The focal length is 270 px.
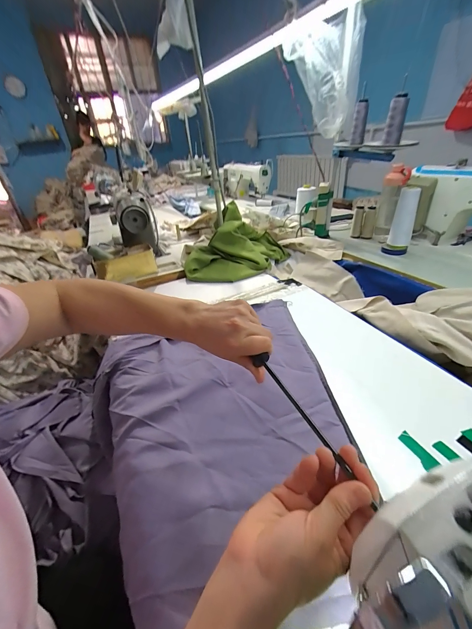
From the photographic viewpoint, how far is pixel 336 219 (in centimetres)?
124.6

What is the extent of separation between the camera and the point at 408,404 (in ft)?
1.68

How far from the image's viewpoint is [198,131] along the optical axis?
174.9cm

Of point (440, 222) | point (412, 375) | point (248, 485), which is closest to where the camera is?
point (248, 485)

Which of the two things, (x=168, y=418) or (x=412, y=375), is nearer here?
(x=168, y=418)

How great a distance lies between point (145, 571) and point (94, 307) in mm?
305

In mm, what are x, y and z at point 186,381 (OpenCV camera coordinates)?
(-89, 120, 492)

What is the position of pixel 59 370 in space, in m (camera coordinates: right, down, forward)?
(-0.778, 0.246, 1.211)

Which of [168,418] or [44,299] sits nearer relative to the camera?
[44,299]

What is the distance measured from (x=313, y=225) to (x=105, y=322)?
2.901 feet

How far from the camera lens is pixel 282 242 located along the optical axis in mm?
1008

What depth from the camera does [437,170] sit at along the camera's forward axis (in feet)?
2.72

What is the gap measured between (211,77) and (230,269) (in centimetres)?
117.9

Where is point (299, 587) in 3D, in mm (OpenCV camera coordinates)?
(43, 184, 185)

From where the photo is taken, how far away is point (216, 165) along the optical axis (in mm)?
829

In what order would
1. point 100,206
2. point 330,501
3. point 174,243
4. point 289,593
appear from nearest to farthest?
point 289,593, point 330,501, point 174,243, point 100,206

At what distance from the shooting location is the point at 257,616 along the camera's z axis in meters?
0.18

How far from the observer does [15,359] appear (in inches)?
44.88

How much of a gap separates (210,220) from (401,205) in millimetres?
658

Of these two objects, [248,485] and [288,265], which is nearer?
[248,485]

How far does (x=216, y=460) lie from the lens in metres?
0.37

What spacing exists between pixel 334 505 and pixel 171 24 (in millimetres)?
981

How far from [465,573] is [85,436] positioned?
0.66 meters
